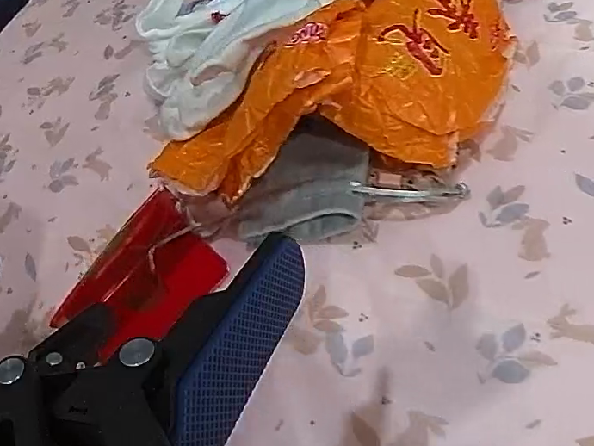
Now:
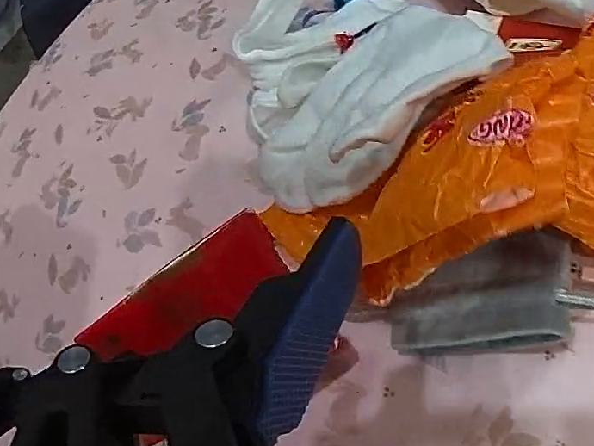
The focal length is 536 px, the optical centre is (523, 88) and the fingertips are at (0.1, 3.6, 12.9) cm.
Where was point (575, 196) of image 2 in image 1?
[356, 106]
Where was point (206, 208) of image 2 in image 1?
[113, 153]
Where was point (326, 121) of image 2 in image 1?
[193, 66]
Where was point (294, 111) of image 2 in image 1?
[181, 72]
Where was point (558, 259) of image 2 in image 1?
[358, 164]
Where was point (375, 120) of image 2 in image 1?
[220, 53]
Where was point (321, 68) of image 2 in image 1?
[199, 37]
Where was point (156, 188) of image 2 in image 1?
[75, 143]
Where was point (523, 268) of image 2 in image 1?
[331, 169]
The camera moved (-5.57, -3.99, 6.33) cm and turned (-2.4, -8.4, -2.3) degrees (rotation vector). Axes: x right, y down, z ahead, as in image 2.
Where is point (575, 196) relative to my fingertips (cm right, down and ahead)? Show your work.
Same point in image 1: (356, 106)
Lens distortion: small
Without the rotation = (356, 106) rotated by (2.4, 8.4, 2.3) degrees = (439, 78)
Shift in x = 439 - 575 = -136 px
Pixels from centre = 439 - 523 = -84 px
Depth = (focal length * move right - pixels from centre * move ahead) / shift = (536 * (-5.57) - (-84) * 6.33) / (-136) = (-2985.52 - (-531.72)) / (-136) = -2453.8 / (-136) = 18.0 cm
Right of the camera = (x - centre x) * depth / focal length = (575 - 523) * 18.0 / 536 = 1.7 cm
Down from the camera = (y - centre y) * depth / focal length = (196 - 88) * 18.0 / 536 = 3.6 cm
Offset = (right, down, depth) - fingertips = (1.7, 3.6, 18.0) - (0.1, 3.6, 12.9) = (1.6, 0.0, 5.1) cm
Between the fingers? no
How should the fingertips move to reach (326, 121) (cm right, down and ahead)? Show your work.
Same point in image 1: (193, 66)
Lens distortion: too large to triangulate
Depth ≈ 20.6 cm
Right of the camera ≈ -7.9 cm
Down from the camera ≈ 1.3 cm
Offset = (right, down, depth) - fingertips = (-7.9, 1.3, 20.6) - (0.1, 3.6, 12.9) = (-8.0, -2.3, 7.7) cm
Between the fingers? no
